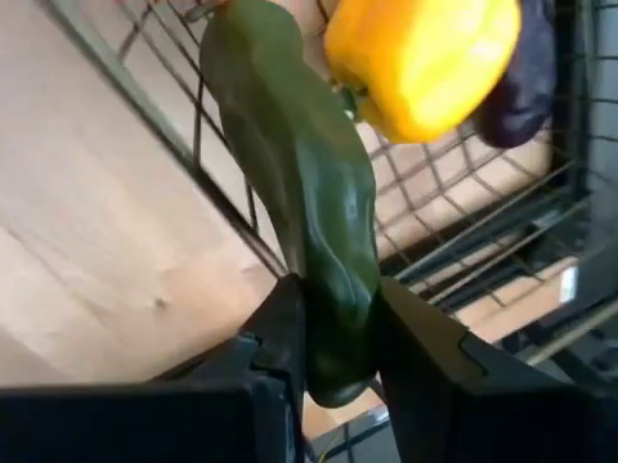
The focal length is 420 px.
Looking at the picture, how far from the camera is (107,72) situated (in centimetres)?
19.6

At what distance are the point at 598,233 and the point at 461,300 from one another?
0.434 feet

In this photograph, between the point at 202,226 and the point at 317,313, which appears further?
the point at 202,226

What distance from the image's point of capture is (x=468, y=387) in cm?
5.8

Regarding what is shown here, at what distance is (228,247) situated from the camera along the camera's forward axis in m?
0.267

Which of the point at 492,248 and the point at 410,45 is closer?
the point at 410,45

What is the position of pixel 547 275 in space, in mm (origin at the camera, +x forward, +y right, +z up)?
(382, 214, -40)

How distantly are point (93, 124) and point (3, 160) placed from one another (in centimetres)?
4.6

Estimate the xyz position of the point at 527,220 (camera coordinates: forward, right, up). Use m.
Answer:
(0.327, 0.168, 0.008)

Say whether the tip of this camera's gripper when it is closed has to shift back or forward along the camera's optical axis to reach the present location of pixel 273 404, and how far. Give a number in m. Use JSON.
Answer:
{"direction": "back", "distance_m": 0.059}

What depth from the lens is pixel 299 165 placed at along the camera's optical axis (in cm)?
10.0

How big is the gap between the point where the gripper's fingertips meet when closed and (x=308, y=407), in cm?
30.0

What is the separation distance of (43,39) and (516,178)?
1.025ft

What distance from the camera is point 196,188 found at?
0.786 feet

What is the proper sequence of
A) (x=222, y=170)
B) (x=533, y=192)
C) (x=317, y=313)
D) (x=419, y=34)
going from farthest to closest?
(x=533, y=192) → (x=222, y=170) → (x=419, y=34) → (x=317, y=313)

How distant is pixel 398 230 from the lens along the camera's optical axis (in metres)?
0.310

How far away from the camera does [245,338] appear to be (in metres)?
0.072

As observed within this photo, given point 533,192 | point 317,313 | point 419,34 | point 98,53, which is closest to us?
point 317,313

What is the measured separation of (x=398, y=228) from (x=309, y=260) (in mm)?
223

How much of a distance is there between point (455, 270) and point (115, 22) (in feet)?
0.931

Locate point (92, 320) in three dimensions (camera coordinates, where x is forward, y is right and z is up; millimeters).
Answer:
(259, -138, -57)

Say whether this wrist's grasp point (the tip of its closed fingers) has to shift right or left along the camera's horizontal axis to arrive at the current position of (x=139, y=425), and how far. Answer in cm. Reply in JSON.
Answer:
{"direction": "left", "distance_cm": 2.1}

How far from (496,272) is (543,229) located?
49mm

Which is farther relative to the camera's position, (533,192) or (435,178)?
(533,192)

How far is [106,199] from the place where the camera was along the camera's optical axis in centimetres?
22.5

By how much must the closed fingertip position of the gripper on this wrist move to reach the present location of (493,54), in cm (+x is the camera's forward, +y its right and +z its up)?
(7.3, 7.3, 9.5)

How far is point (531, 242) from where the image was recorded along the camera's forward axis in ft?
1.120
